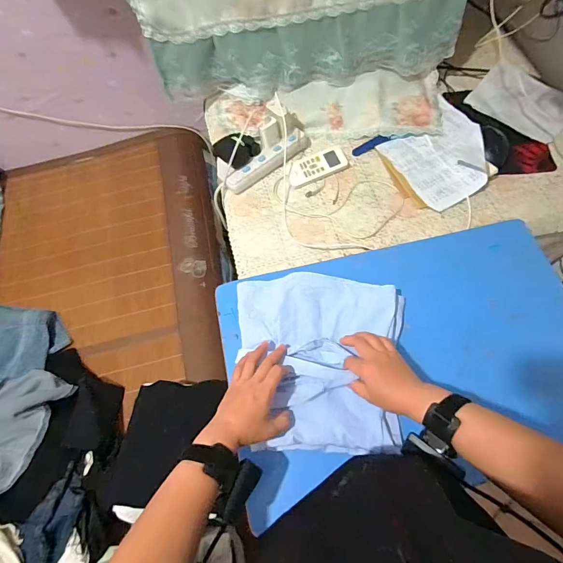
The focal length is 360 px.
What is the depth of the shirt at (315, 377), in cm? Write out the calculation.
Opposite edges: (322, 274), (322, 450)
Real span ≈ 28.2 cm
Apparent span = 450 - 274 = 176 px
Depth = focal length * real span / apparent span = 360 * 28.2 / 176 = 57.7 cm
